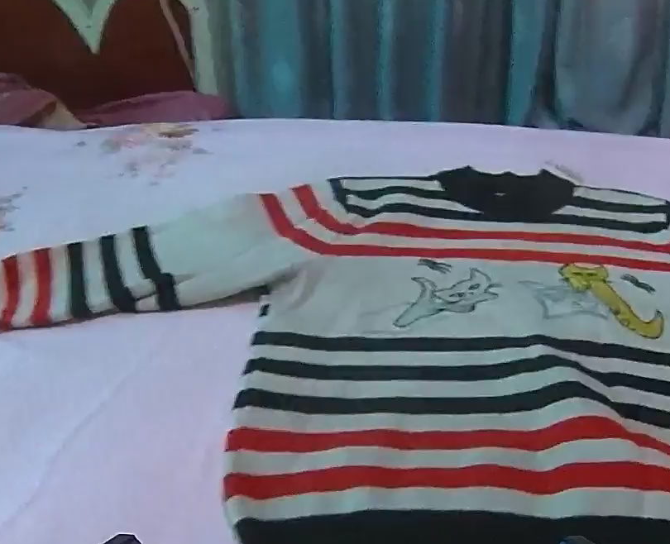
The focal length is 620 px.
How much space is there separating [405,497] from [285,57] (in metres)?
1.656

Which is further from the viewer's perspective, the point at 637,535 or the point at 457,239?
the point at 457,239

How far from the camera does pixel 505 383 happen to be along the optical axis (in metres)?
0.411

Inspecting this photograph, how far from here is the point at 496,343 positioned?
44.8 cm

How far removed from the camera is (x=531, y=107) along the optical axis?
5.659 ft

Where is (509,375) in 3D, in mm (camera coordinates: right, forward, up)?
(122, 416, -70)

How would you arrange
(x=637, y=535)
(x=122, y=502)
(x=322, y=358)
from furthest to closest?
(x=322, y=358) > (x=122, y=502) > (x=637, y=535)

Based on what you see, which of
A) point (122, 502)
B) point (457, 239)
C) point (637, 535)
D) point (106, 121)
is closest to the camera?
point (637, 535)

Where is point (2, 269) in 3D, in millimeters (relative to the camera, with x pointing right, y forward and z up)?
(-335, 565, 16)

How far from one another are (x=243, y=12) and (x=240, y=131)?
1058mm

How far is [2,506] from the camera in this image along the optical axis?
1.117 feet

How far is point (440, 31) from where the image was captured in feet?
5.528

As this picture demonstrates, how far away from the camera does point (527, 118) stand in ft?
5.731

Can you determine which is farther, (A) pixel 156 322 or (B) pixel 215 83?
(B) pixel 215 83

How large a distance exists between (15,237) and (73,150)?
228 millimetres

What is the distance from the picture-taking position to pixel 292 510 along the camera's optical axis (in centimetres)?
33.4

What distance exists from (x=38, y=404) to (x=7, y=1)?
1890 millimetres

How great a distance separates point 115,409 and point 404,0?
1.574 meters

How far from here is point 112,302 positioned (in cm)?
51.2

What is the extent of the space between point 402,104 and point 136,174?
1233 millimetres

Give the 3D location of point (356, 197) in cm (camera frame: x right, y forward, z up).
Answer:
(2.2, 65.6, 8.0)

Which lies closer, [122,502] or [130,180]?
[122,502]

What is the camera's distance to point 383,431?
1.255ft
